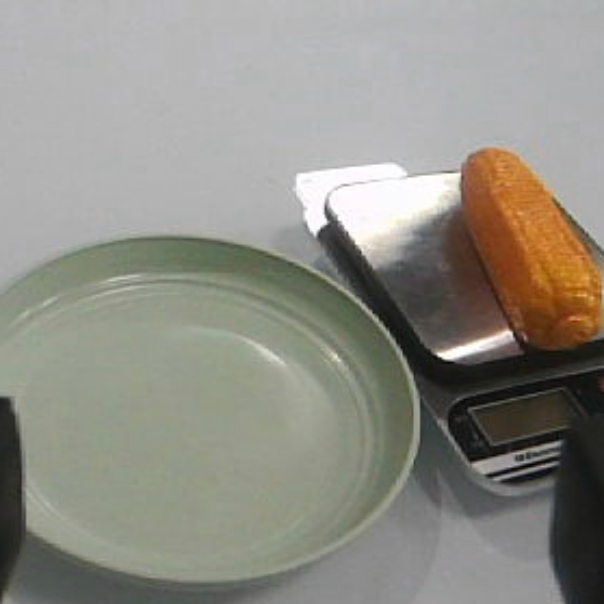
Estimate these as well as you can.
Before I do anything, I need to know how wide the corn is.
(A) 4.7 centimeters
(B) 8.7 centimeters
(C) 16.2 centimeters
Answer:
A
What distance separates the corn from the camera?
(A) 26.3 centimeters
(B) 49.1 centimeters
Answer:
B
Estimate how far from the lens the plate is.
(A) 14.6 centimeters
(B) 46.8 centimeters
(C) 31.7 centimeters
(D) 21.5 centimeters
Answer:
B
